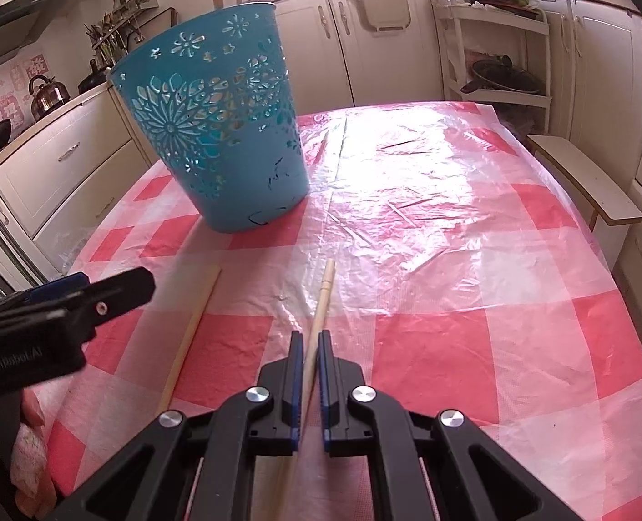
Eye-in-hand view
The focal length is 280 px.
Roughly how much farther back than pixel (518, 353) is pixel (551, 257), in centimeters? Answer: 2.7 cm
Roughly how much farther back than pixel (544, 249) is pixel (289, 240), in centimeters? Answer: 6.2 cm
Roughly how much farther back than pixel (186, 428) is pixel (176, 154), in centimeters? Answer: 10.0 cm
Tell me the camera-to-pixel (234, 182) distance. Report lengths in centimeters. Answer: 17.9 cm
